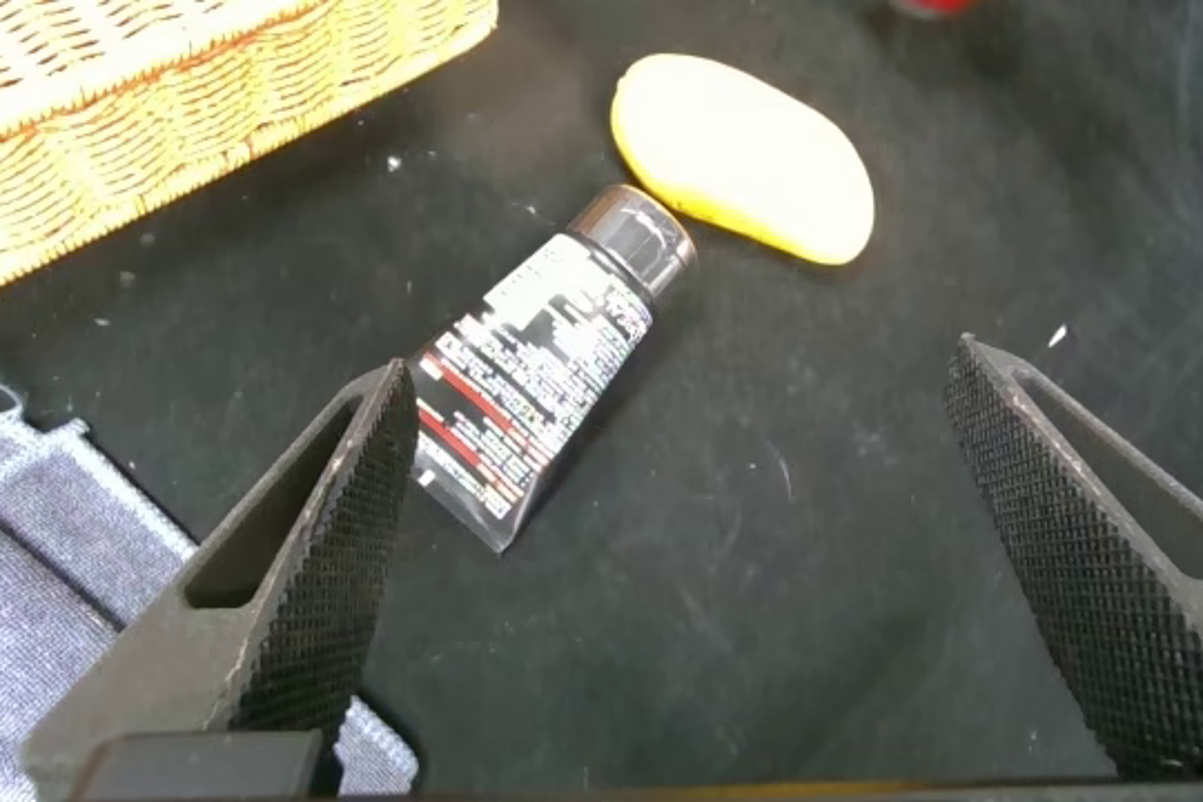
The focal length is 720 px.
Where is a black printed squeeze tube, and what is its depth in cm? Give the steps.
Location: (515, 370)
Endpoints: (434, 495), (631, 187)
Apparent size = √((631 - 434)² + (495 - 187)²) = 366 px
Real size ≈ 13.0 cm
Depth = focal length · real size / apparent size = 720 · 13.0 / 366 = 25.6 cm
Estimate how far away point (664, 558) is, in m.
0.267
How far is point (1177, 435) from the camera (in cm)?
35.5
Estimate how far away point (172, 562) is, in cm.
22.0
